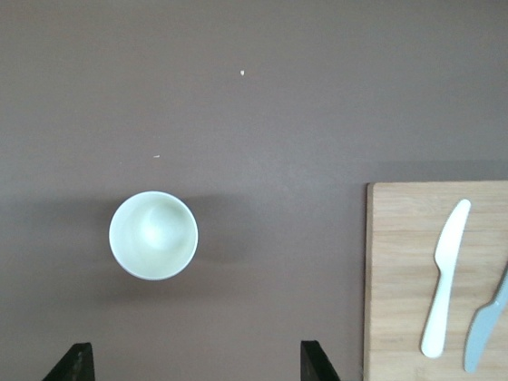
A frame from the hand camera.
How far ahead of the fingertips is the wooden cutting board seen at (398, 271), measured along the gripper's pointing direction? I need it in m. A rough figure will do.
0.20 m
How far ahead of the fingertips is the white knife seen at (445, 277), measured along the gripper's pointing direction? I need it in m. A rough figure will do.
0.20 m
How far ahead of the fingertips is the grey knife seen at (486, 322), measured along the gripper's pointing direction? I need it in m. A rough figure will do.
0.20 m
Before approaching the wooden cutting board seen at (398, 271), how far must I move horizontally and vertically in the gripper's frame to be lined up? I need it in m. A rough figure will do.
0.20 m right and 0.02 m down
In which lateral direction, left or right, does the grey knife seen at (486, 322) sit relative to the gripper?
right
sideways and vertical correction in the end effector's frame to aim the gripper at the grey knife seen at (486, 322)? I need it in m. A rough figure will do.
0.30 m right and 0.08 m down
